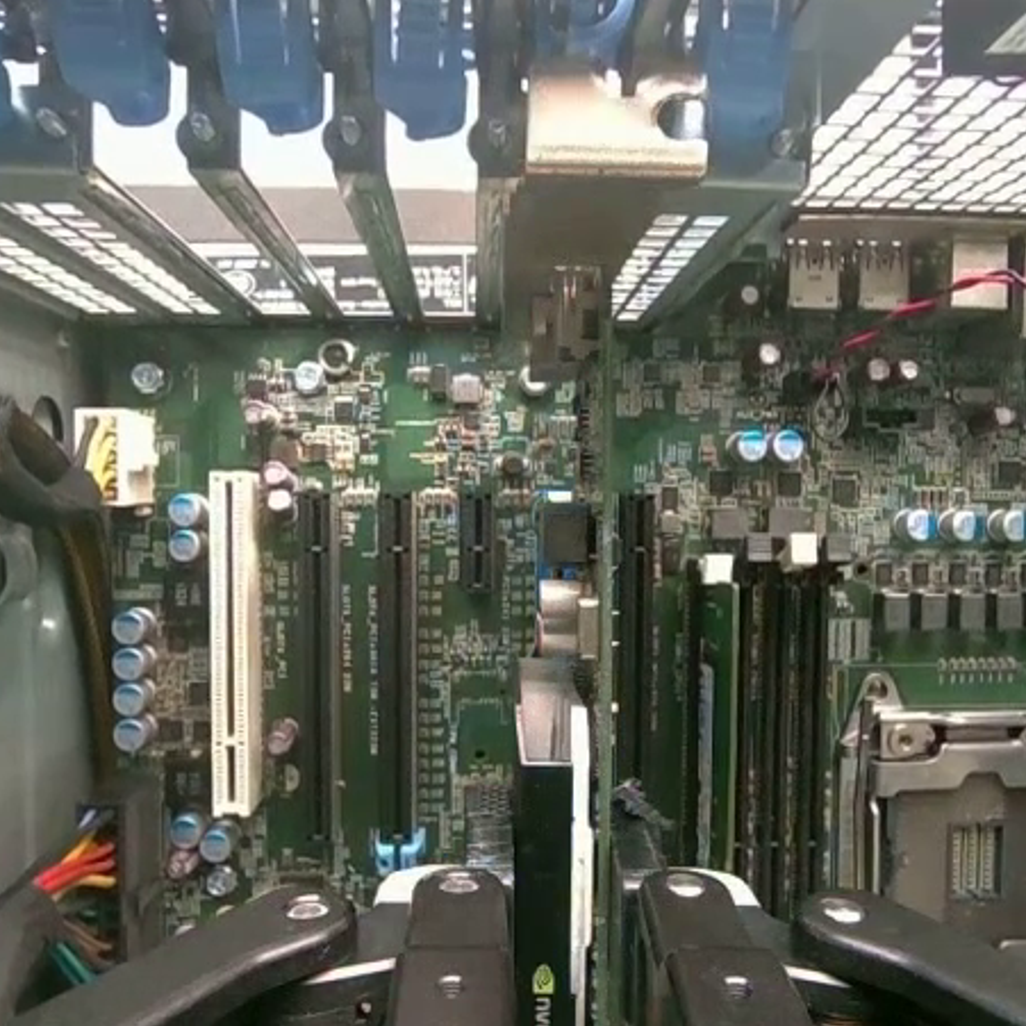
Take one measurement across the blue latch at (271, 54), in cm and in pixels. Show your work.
Physical span ~ 1.2 cm
Opposite edges: (222, 61), (315, 48)
Apparent span = sqrt((315 - 222)**2 + (61 - 48)**2) = 94 px
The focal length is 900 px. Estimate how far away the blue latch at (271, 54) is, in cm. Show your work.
Distance from the camera = focal length * physical span / apparent span = 900 * 1.2 / 94 = 11.5 cm
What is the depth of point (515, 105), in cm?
12.2
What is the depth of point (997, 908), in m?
0.243
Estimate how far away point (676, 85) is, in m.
0.120
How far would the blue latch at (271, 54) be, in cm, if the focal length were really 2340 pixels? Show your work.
Distance from the camera = focal length * physical span / apparent span = 2340 * 1.2 / 94 = 29.9 cm
